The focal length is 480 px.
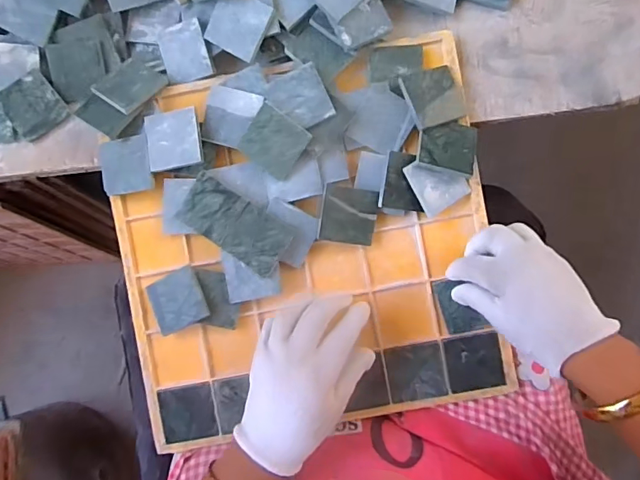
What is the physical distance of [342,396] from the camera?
1.222 feet

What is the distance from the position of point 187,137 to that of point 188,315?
0.518ft

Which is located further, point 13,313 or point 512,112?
point 13,313

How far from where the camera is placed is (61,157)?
1.512 ft

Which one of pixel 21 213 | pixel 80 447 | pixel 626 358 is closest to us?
pixel 626 358

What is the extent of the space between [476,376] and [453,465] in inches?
3.00

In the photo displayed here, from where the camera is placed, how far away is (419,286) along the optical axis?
42.9cm

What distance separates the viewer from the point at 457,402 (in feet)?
1.400

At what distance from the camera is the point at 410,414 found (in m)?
0.433

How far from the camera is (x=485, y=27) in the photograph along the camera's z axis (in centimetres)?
43.6

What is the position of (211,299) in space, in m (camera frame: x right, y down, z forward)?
(-0.100, 0.055, 0.438)

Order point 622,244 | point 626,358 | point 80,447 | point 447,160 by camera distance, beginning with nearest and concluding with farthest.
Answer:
point 626,358 < point 447,160 < point 80,447 < point 622,244

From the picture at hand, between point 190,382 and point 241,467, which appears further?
point 190,382

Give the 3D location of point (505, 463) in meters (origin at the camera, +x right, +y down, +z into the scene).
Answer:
(0.152, 0.183, 0.391)

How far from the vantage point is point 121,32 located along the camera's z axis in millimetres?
452

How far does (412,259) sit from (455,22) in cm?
22.3

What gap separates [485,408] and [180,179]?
34.3 cm

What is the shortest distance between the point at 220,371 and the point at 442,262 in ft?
0.739

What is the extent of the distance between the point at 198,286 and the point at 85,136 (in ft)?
0.605

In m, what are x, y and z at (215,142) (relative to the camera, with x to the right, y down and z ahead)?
(-0.095, -0.088, 0.430)

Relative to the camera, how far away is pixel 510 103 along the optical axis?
42.4 centimetres

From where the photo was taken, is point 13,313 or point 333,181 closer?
point 333,181

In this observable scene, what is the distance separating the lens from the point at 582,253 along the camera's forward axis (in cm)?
90.7
